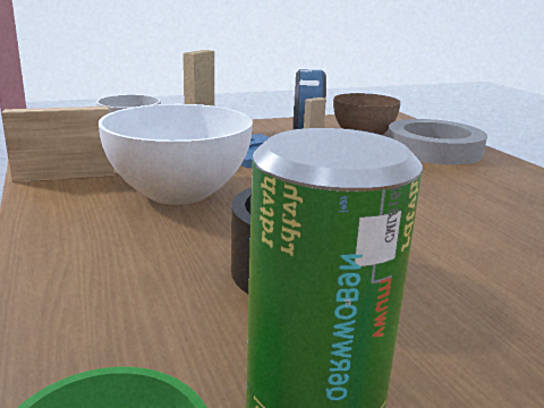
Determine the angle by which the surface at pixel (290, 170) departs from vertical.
~45 degrees
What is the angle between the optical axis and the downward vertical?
~68 degrees
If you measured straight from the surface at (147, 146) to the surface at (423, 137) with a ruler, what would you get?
~13.0 in
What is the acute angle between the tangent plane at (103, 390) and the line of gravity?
~16 degrees
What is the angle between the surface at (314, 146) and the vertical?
~90 degrees
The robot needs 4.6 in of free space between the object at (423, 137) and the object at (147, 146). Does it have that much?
Yes
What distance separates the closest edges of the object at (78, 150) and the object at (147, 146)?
~0.5 in
